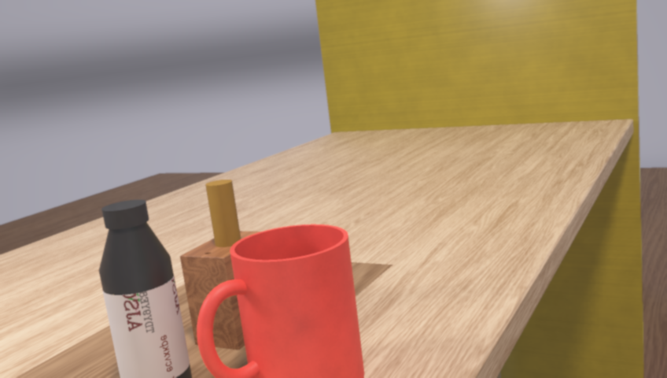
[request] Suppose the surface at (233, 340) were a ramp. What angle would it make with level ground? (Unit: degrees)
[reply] 89 degrees
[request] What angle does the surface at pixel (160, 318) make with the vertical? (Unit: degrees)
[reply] 0 degrees
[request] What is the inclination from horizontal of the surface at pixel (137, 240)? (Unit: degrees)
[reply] 67 degrees
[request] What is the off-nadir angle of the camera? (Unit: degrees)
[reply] 78 degrees
